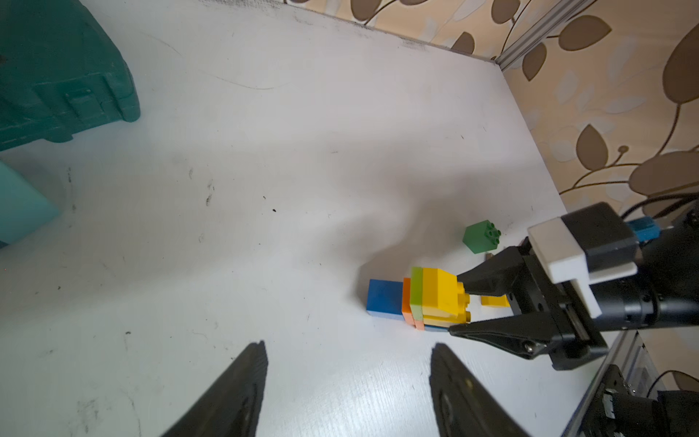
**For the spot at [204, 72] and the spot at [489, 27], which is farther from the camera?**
spot at [489, 27]

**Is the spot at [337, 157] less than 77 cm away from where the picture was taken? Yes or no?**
yes

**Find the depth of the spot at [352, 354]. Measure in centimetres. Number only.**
25.6

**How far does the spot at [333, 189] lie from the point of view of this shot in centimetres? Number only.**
30.6

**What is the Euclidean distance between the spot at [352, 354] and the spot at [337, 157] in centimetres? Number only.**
22.0

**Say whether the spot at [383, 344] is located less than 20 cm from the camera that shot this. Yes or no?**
no

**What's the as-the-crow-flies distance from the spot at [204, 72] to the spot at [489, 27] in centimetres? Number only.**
67.1

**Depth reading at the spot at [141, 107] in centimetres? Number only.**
23.0

